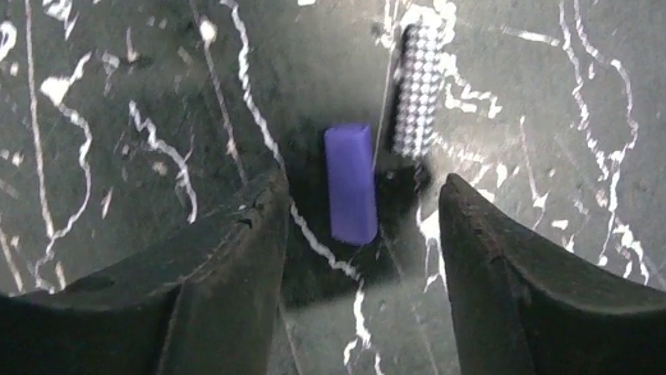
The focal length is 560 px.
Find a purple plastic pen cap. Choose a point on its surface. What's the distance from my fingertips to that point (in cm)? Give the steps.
Where the fingertips would meet: pixel (361, 184), depth ≈ 14.9 cm
Purple plastic pen cap: pixel (347, 138), depth ≈ 14.3 cm
Ahead = object depth − fingertip depth = 14.3 − 14.9 = -0.6 cm
Right of the fingertips ≈ -0.3 cm
Down from the fingertips ≈ -1.2 cm
Straight-line distance = √(ahead² + right² + down²) = √((-0.6)² + (-0.3)² + (-1.2)²) = 1.4 cm
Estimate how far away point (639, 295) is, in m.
0.07
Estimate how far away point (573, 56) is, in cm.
16.0
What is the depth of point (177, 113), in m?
0.14
